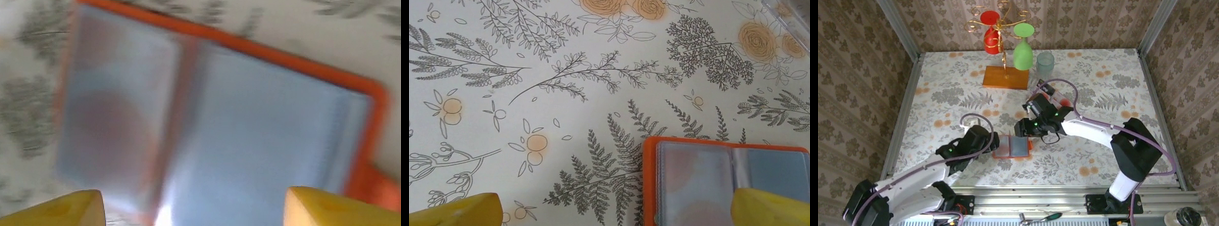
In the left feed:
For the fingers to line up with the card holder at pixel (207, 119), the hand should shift 7 mm right.
